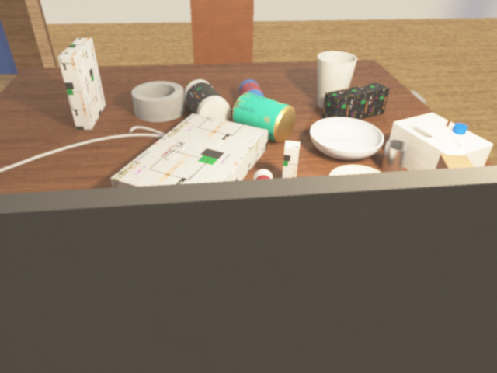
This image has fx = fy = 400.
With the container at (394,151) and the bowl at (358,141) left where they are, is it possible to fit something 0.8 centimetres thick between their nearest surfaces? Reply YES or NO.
YES

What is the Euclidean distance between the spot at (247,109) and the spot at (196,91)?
about 13.1 centimetres

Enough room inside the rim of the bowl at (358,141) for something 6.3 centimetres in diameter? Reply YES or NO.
YES

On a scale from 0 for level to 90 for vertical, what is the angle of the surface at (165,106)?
about 90 degrees

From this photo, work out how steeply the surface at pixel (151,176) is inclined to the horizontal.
about 0 degrees

